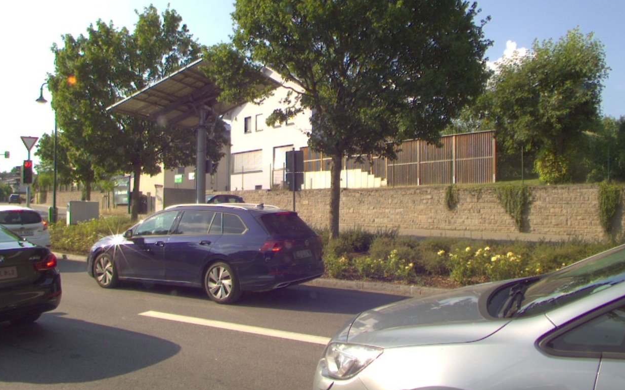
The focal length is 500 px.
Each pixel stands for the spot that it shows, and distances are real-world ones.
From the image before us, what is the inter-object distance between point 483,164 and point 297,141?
16335 millimetres

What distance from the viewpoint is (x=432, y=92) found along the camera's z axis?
9420mm

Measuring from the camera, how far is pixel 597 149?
2151 cm

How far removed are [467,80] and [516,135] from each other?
14.9 m

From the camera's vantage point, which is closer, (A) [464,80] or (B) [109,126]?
(A) [464,80]

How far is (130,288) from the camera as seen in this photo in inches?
339

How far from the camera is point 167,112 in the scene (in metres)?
15.1

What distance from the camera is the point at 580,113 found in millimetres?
21710

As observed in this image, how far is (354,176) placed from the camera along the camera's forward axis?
1235 inches

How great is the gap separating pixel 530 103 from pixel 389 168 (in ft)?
31.5

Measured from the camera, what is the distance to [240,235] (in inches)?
289

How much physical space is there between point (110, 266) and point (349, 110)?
6968 millimetres

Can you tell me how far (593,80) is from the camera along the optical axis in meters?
22.5

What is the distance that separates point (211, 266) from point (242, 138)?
119ft

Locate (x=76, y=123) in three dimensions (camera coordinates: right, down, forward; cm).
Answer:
(-824, -240, 1668)

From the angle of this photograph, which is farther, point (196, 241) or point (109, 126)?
point (109, 126)

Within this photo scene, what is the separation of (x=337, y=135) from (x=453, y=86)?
2.67 meters

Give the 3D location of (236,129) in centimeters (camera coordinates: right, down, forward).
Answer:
(-678, -565, 4371)

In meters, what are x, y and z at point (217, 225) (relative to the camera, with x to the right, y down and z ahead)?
(-1.48, 0.45, 7.61)

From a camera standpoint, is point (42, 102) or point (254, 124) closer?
point (42, 102)

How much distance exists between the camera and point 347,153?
45.2 feet

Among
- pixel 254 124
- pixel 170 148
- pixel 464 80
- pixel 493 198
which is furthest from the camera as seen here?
pixel 254 124

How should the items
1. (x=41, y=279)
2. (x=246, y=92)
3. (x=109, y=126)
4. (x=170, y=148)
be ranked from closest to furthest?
(x=41, y=279) < (x=246, y=92) < (x=109, y=126) < (x=170, y=148)
